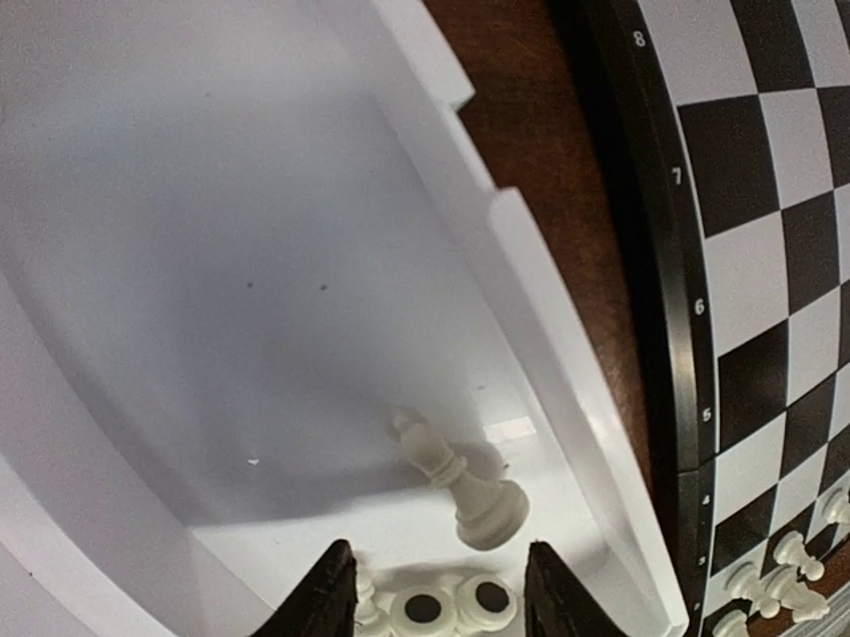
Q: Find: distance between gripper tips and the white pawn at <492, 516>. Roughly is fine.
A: 16 mm
